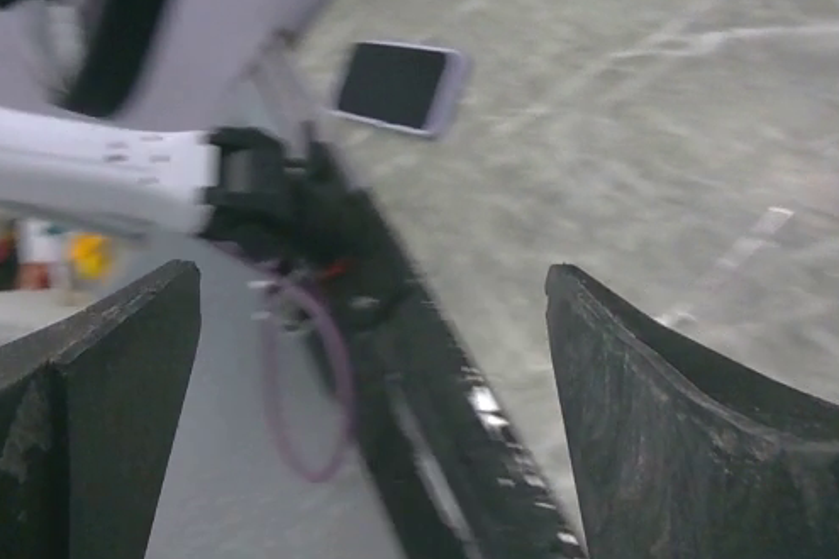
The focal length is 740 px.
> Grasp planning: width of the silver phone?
7.9 cm
